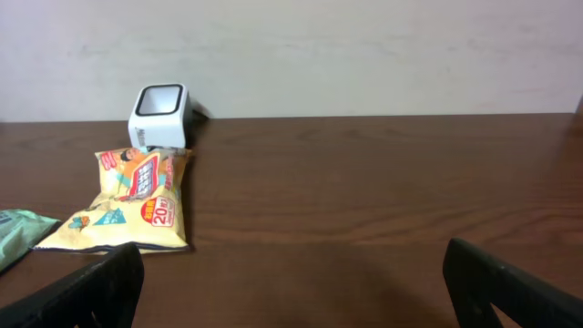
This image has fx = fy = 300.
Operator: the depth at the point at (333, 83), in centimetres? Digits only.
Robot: 58.2
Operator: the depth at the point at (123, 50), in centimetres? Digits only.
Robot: 55.6
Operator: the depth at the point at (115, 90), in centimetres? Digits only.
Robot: 59.5
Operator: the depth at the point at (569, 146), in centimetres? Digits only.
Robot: 47.5
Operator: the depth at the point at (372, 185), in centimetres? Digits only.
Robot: 40.0
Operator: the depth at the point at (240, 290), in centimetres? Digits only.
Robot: 26.8
